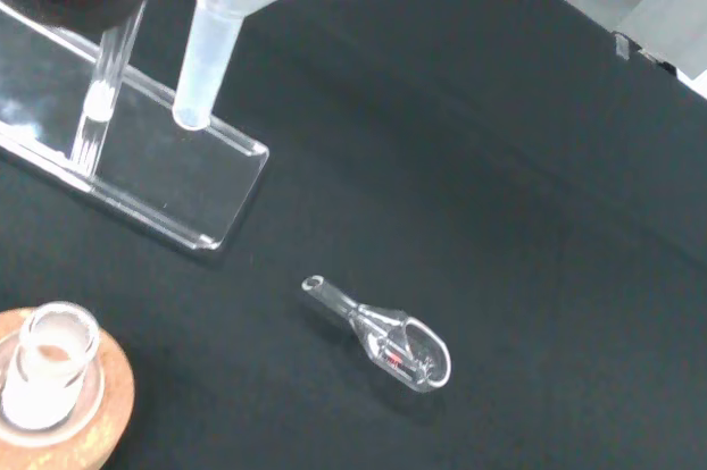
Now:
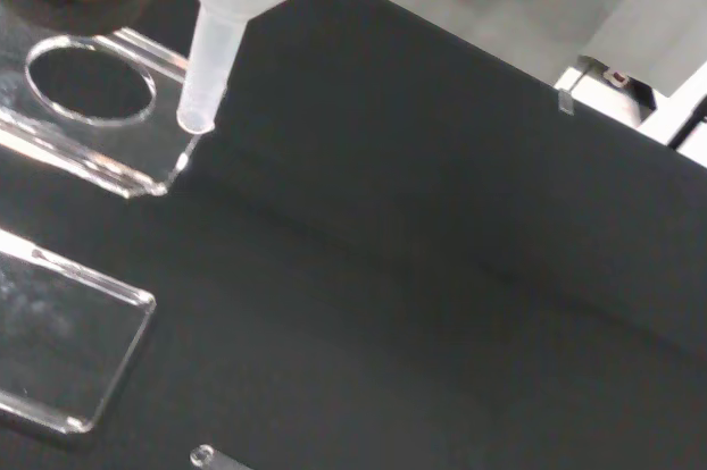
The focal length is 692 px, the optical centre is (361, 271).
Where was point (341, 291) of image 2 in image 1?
[423, 175]
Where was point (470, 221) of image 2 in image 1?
[534, 136]
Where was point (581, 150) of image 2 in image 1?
[634, 91]
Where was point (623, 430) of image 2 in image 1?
[661, 332]
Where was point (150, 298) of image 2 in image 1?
[264, 150]
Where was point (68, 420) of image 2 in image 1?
[201, 237]
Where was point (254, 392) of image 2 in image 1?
[350, 244]
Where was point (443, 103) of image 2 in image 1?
[513, 29]
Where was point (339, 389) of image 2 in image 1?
[421, 255]
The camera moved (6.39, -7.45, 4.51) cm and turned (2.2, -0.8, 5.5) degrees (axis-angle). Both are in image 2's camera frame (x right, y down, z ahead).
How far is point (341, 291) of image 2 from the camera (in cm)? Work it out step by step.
In image 1: (423, 175)
Lens distortion: small
With the camera's turn undone = (423, 175) rotated by (-2.2, 0.8, -5.5) degrees = (424, 196)
Shift in y = 196 - 291 = -95 px
Pixels from centre = 196 - 271 = -75 px
Depth = (focal length * move down - pixels from centre * move ahead) / shift = (692 * (-7.45) - (-75) * 4.51) / (-95) = (-5155.4 - (-338.25)) / (-95) = -4817.15 / (-95) = 50.7 cm
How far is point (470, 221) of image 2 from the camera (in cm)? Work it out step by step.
In image 1: (534, 136)
Lens distortion: small
With the camera's turn undone = (534, 136) rotated by (-2.2, 0.8, -5.5) degrees = (531, 147)
Shift in y = 147 - 221 = -74 px
Pixels from centre = 147 - 271 = -124 px
Depth = (focal length * move down - pixels from centre * move ahead) / shift = (692 * (-7.45) - (-124) * 4.51) / (-74) = (-5155.4 - (-559.24)) / (-74) = -4596.16 / (-74) = 62.1 cm
